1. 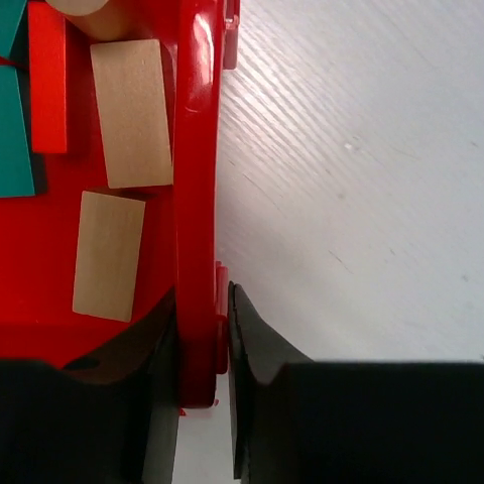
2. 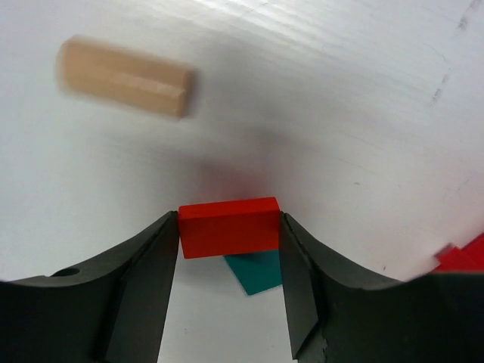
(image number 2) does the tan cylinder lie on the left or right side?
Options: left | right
left
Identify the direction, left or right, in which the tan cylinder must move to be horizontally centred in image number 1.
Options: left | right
right
